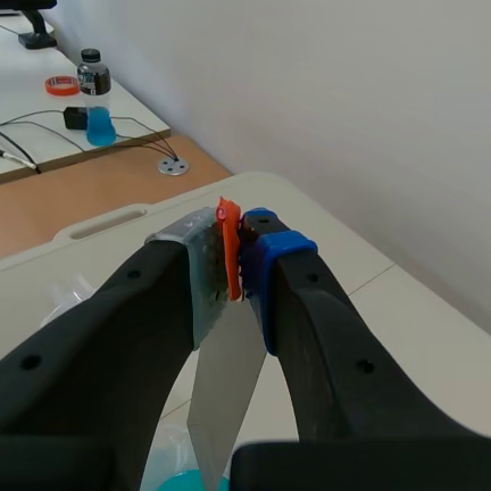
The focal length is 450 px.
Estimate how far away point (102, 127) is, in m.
1.081
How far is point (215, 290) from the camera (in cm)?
12.2
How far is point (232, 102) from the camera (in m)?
0.972
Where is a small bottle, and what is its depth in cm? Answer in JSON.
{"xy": [97, 111], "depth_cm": 106.2}
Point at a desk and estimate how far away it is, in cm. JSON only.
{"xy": [13, 161], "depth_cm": 98.2}
